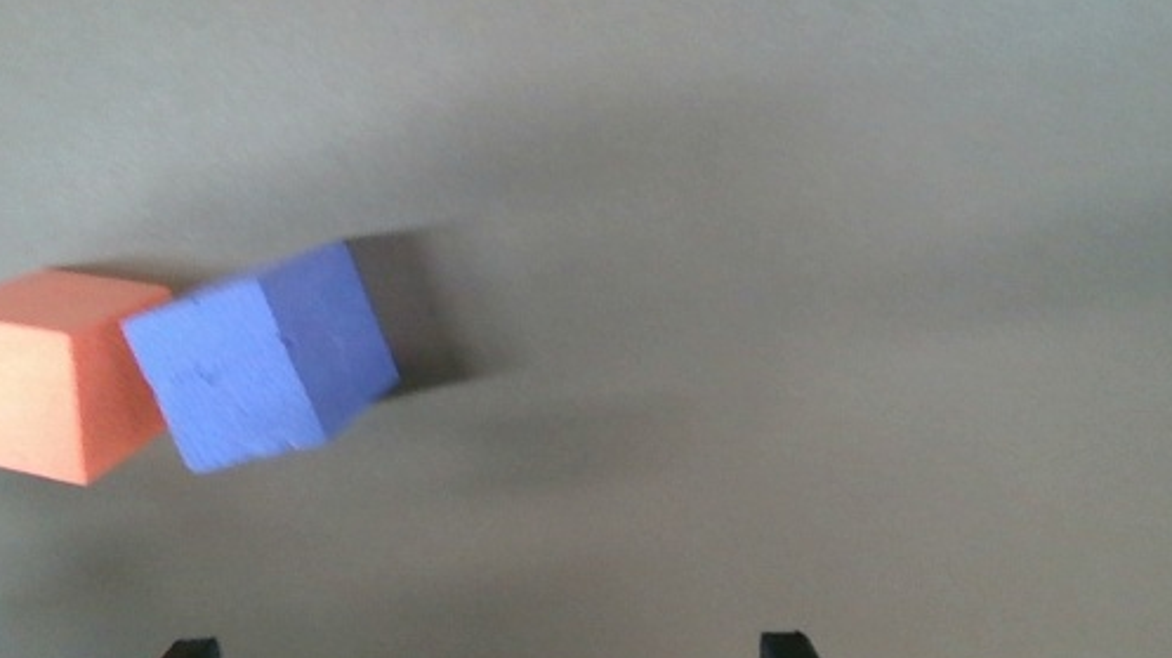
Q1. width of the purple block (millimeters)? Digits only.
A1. 80

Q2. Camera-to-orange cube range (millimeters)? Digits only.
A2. 323

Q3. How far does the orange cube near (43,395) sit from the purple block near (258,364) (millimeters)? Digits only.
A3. 91

